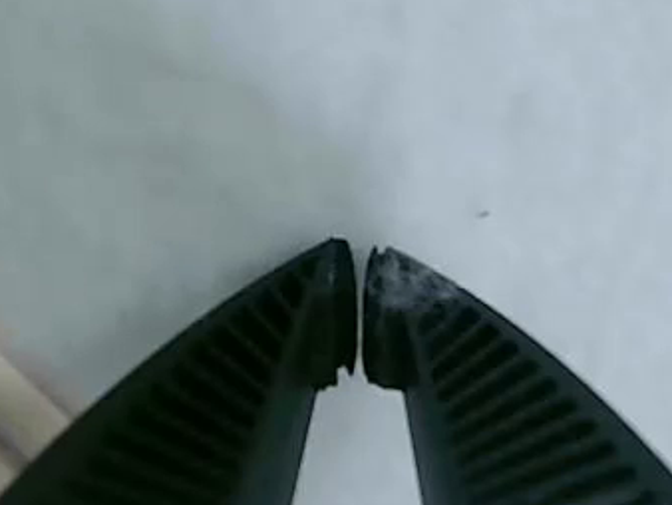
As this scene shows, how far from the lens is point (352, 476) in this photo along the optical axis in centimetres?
16.0

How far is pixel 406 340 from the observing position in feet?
0.374

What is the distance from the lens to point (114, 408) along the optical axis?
3.97 inches

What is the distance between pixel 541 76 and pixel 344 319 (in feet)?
0.157

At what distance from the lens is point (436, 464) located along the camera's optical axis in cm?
9.5

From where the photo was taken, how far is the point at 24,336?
138 mm

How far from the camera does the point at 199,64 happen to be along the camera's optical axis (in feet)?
0.423

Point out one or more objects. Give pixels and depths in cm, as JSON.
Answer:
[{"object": "worktop", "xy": [661, 0], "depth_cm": 13.3}]

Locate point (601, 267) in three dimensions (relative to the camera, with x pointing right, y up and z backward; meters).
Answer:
(0.044, -0.003, -0.146)

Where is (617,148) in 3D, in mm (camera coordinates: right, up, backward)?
(45, 17, -140)

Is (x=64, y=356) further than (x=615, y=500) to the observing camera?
Yes

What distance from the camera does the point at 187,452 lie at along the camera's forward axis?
9.6cm

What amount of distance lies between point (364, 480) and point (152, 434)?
0.070 meters

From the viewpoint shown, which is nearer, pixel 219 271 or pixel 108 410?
pixel 108 410

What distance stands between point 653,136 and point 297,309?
0.214ft

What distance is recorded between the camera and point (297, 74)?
131 mm

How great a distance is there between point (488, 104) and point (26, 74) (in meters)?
0.066
